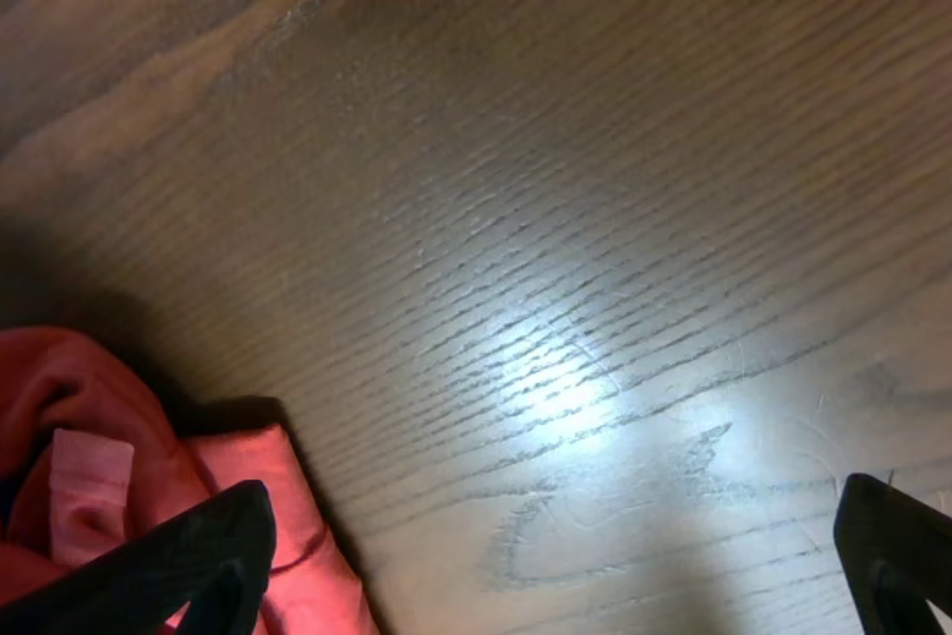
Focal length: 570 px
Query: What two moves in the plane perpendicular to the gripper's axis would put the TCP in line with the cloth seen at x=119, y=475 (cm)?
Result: 14.6cm left / 5.8cm down
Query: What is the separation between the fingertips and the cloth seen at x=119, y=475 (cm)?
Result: 17.6cm
